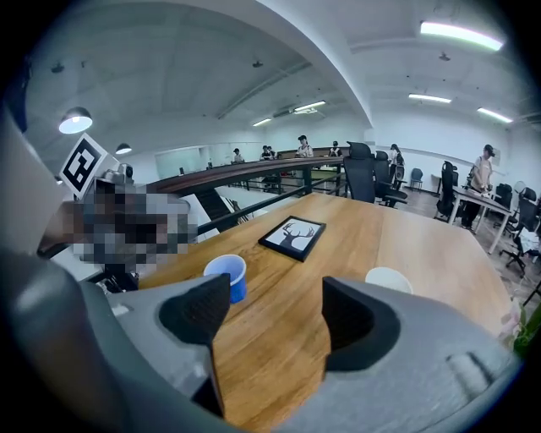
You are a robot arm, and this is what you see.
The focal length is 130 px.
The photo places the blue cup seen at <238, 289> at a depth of 20 centimeters.
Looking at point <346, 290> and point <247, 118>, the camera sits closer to point <346, 290>.
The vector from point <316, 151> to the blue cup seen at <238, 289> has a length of 600 centimeters.
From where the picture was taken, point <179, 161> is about 462 centimeters away.
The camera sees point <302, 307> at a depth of 20 centimeters.
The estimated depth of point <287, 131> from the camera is 563 centimeters.
